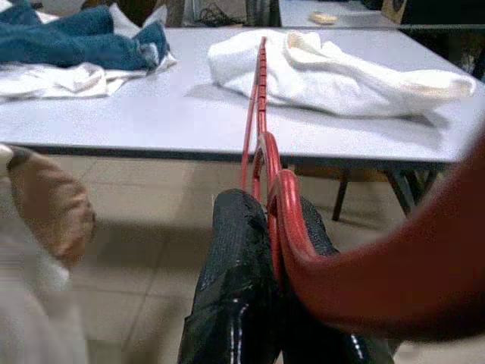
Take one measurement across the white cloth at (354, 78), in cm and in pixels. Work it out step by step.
True size ≈ 35.5 cm
Edges: (209, 53), (465, 97)
Size in the image = √((465 − 209)² + (97 − 53)²) = 260 px
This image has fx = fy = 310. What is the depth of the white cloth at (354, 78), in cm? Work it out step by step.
Distance from the camera = focal length × true size ÷ size in the image = 310 × 35.5 ÷ 260 = 42.3 cm
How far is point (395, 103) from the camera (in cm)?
40.4
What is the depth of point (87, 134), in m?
0.405
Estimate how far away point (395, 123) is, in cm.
39.2
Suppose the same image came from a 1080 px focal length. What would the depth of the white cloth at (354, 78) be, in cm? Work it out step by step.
Distance from the camera = focal length × true size ÷ size in the image = 1080 × 35.5 ÷ 260 = 147.5 cm
